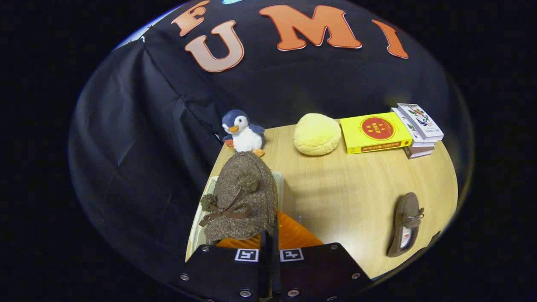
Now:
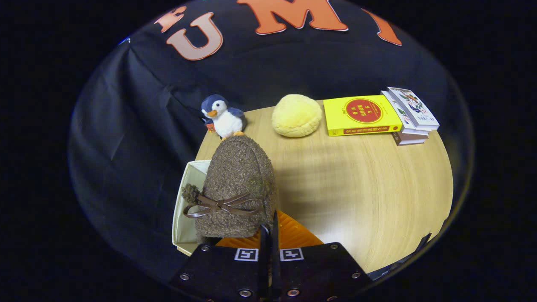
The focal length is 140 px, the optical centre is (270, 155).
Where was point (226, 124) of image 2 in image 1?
[247, 141]
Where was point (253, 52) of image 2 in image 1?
[273, 70]
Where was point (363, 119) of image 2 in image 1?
[378, 136]
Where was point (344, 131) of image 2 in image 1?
[361, 148]
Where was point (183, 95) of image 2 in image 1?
[198, 107]
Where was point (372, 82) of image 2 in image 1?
[383, 100]
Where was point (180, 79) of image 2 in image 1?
[196, 91]
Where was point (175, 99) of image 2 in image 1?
[190, 112]
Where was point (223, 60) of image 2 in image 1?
[241, 74]
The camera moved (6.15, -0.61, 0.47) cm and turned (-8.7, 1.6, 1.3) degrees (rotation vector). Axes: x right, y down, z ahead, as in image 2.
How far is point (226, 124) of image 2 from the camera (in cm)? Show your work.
In image 1: (247, 141)
Lens distortion: too large to triangulate
Estimated depth ≈ 50.5 cm
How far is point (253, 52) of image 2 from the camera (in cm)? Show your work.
In image 1: (273, 70)
Lens distortion: too large to triangulate
Estimated depth ≈ 43.1 cm
